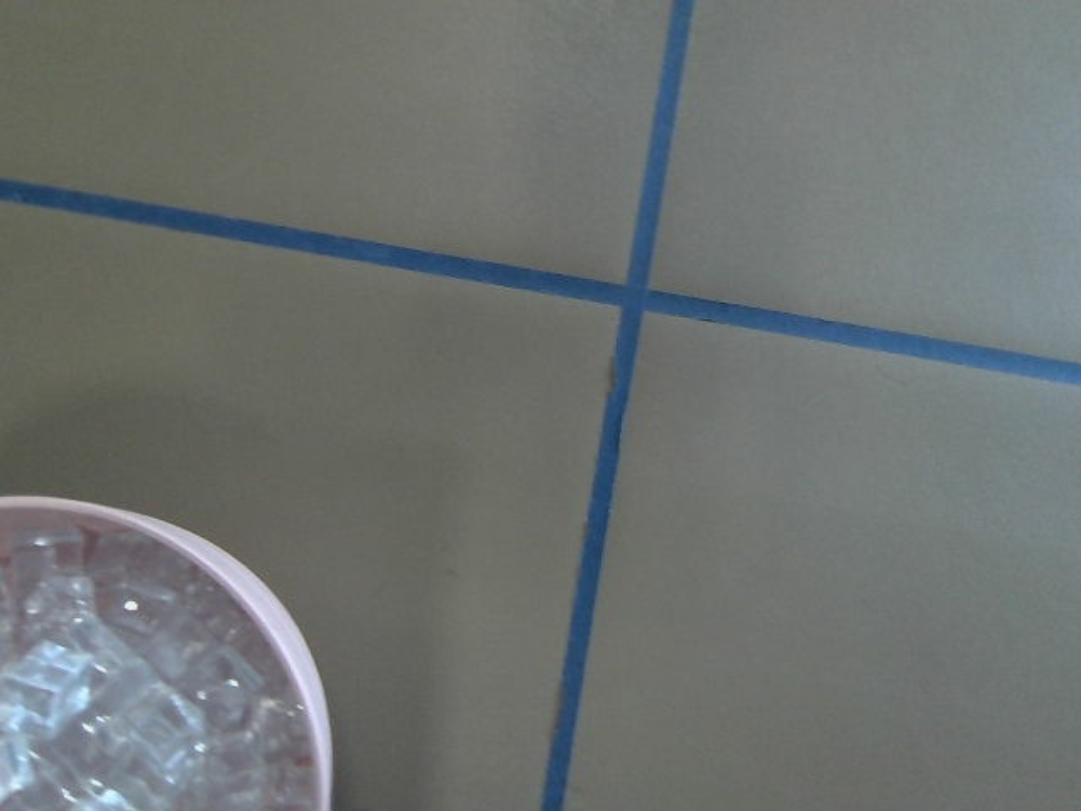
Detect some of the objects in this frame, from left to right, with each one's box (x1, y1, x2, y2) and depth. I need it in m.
pink plastic bowl: [0, 497, 333, 811], 0.273 m
clear plastic cube: [0, 640, 91, 737], 0.292 m

